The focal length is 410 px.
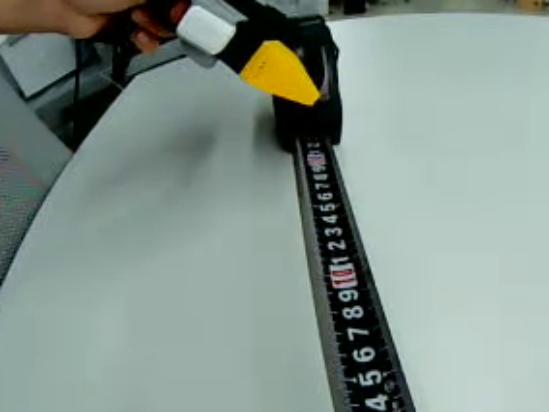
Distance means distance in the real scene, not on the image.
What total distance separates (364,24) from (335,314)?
0.524 meters

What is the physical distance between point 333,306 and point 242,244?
77mm

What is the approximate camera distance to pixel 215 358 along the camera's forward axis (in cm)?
16.8

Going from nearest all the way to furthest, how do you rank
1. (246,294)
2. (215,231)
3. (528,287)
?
(528,287) → (246,294) → (215,231)

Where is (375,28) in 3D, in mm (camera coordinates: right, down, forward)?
(123, -256, 532)

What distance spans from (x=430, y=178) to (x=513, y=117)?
0.368ft

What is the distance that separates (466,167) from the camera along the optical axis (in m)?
0.230

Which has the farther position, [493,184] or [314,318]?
[493,184]

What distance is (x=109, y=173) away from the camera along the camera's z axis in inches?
13.80

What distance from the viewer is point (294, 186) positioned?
25.1 centimetres

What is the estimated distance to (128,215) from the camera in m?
0.281

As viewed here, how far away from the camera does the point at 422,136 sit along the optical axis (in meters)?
0.266

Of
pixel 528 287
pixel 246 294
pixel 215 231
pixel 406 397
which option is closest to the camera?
pixel 406 397

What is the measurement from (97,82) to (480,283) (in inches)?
46.31

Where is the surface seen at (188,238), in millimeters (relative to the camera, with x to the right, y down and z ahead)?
(-51, 17, 238)

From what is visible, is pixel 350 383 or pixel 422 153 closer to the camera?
pixel 350 383

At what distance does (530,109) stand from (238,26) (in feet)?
0.755

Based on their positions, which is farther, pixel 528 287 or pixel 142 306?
pixel 142 306

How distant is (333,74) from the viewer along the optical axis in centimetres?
26.7

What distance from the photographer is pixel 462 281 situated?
0.541ft

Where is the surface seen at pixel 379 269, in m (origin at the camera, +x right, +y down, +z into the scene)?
(0.048, 0.029, 0.182)

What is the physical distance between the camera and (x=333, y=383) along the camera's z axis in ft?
0.455

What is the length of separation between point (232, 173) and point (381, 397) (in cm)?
19.6
